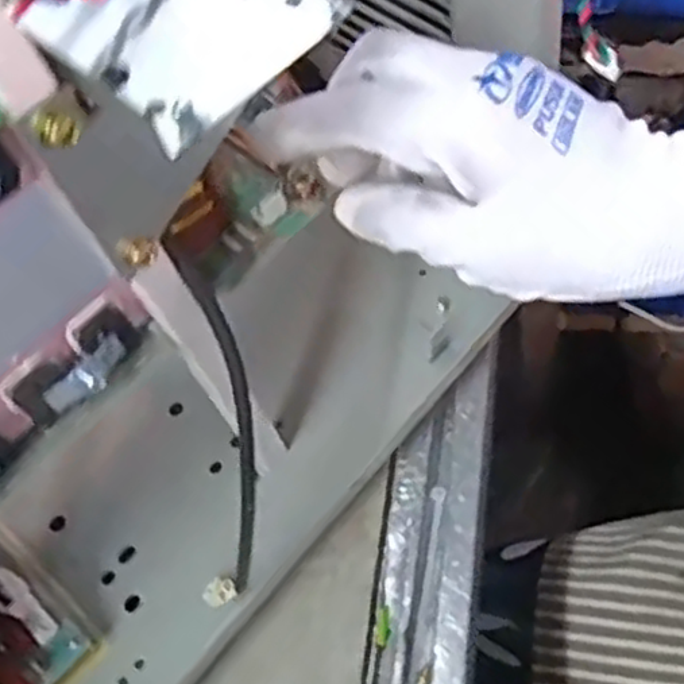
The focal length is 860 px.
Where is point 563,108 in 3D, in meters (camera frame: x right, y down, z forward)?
(0.067, -0.070, 0.246)

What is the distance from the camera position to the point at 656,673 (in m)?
0.501

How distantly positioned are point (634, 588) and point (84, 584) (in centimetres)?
30.7

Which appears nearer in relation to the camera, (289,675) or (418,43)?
(418,43)

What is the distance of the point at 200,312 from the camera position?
27.9cm

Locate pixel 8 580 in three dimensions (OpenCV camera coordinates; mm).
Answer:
(-126, 90, 373)

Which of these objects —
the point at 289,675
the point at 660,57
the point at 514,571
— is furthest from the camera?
the point at 514,571

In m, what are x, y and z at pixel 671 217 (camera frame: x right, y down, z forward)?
(0.101, -0.038, 0.250)

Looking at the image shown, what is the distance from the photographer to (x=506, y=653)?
1.742ft

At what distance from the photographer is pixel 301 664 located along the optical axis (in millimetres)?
379

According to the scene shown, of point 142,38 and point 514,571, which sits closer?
point 142,38

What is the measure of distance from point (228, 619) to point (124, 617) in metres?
0.042

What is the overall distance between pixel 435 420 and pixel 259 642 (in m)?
0.121

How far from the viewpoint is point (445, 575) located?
385mm

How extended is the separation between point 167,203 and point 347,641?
0.712 feet

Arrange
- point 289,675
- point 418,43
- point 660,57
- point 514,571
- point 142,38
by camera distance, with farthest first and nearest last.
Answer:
1. point 514,571
2. point 660,57
3. point 289,675
4. point 418,43
5. point 142,38

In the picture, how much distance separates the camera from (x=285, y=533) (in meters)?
0.390

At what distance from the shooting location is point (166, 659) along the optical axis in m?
0.378

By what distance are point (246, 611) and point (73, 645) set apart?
0.213 ft

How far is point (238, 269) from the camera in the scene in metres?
0.299

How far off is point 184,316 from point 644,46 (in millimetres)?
370

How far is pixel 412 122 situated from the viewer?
0.811 feet

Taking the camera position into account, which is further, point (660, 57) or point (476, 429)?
point (660, 57)
